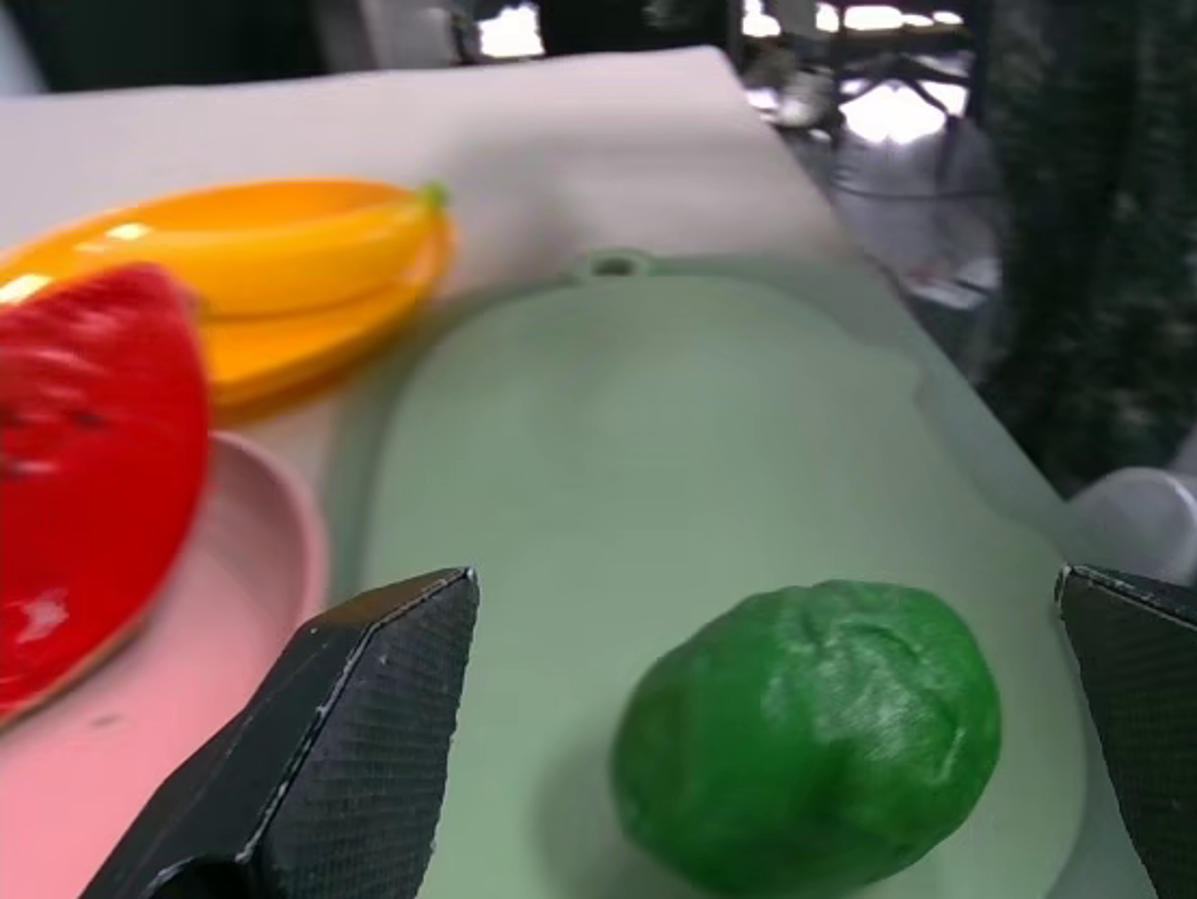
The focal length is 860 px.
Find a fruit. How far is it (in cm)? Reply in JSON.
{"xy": [811, 735], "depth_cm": 12.8}
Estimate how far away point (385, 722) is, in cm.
7.5
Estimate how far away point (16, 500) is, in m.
0.188
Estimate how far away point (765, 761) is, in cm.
12.8
